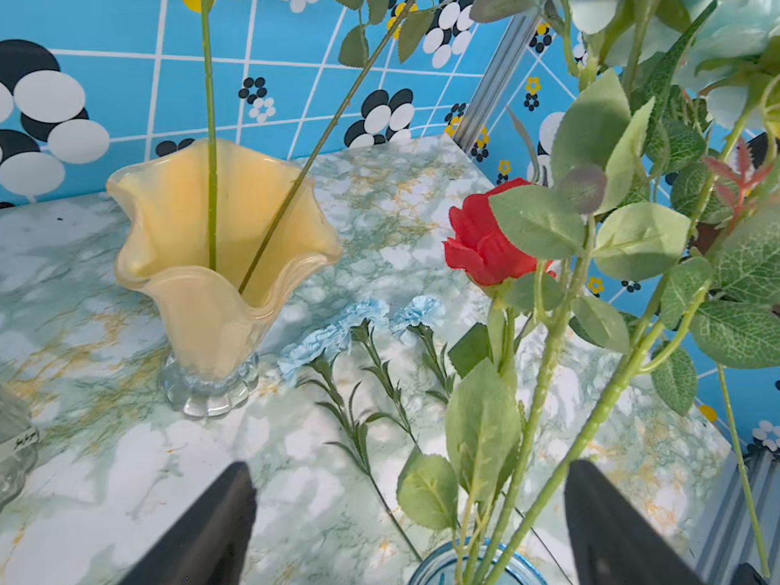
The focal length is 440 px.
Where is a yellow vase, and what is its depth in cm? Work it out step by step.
Pixel: (218, 321)
Opposite edges: (153, 299), (331, 225)
Apparent size = √((331 - 153)² + (299 - 225)²) = 193 px
Real size ≈ 12.1 cm
Depth = focal length × real size / apparent size = 440 × 12.1 / 193 = 27.6 cm
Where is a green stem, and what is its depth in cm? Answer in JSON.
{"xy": [761, 546], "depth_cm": 56.4}
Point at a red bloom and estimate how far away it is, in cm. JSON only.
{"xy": [482, 253], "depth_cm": 24.8}
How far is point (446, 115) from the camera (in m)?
0.905
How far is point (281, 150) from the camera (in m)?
0.682
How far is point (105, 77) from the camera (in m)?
0.456
